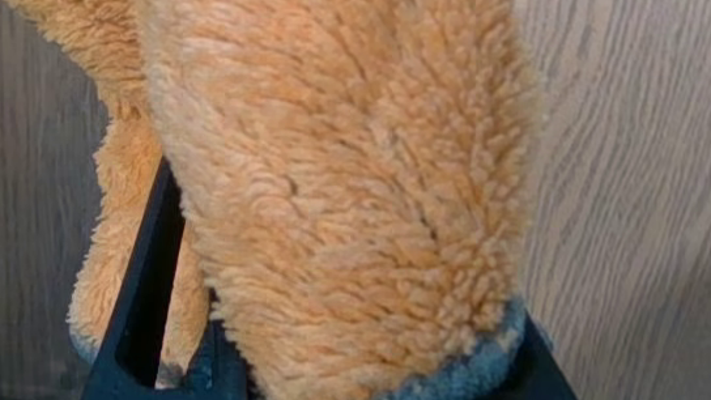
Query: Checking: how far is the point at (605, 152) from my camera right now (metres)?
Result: 0.431m
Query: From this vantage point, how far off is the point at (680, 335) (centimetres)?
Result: 48.1cm
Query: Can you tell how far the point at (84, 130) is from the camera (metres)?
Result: 0.430m
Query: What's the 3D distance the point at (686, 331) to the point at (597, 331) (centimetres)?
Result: 4.5cm
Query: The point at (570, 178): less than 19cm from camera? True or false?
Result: false
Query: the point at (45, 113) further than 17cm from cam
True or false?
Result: true
